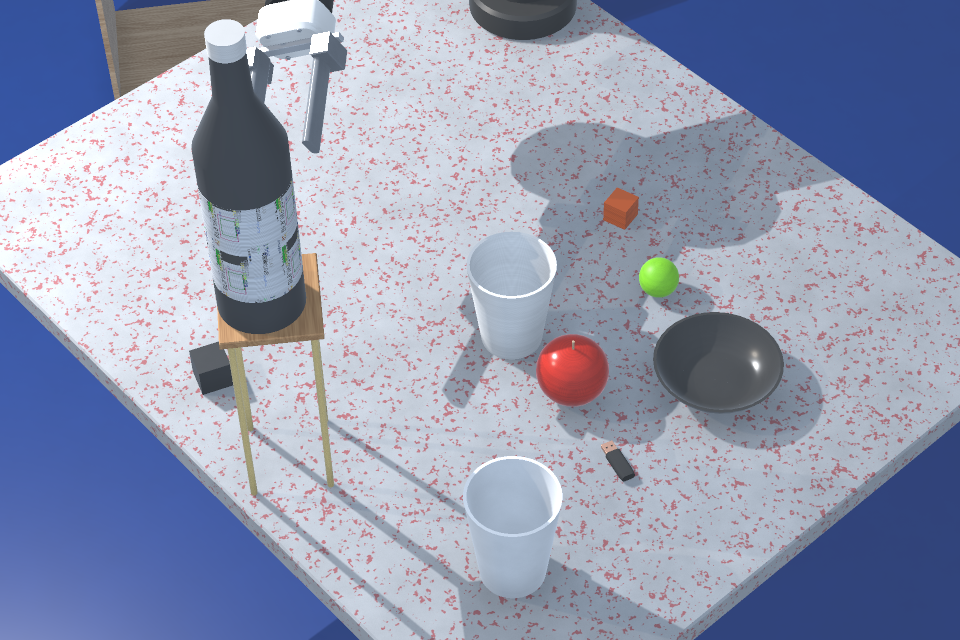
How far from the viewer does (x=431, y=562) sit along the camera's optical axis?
1873 mm

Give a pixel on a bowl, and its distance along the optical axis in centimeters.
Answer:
(718,362), 201.5 centimeters

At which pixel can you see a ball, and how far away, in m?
[659,277], 2.047 m

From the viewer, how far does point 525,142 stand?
2222mm

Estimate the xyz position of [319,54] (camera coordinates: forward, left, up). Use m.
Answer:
(1.926, 0.148, 0.245)

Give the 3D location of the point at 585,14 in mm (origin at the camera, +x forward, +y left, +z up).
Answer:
(2355, -119, 344)

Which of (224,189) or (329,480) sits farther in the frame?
(329,480)

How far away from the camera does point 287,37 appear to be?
195.7cm

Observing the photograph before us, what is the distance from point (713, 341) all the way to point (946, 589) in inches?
29.34

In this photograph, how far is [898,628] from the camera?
100.98 inches

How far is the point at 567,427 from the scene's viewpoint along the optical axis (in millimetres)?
1971

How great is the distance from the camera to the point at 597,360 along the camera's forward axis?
1.952 metres

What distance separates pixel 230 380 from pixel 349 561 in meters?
0.238

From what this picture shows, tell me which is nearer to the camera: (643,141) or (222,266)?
(222,266)

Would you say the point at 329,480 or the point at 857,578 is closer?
the point at 329,480

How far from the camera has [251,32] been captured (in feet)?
7.685

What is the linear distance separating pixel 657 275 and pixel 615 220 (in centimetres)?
11.1

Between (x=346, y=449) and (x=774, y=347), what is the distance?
419 millimetres

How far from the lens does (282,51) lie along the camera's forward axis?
1969mm
